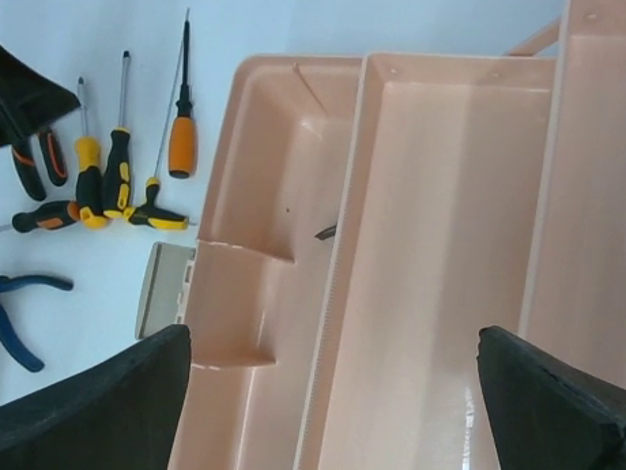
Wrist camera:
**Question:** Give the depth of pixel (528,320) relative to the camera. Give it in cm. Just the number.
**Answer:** 23.4

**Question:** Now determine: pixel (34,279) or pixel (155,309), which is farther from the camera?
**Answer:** pixel (34,279)

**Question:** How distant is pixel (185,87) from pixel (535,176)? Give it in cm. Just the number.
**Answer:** 40.8

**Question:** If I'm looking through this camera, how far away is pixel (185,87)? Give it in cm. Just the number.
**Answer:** 60.7

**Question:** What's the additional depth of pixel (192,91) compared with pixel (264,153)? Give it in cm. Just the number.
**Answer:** 10.1

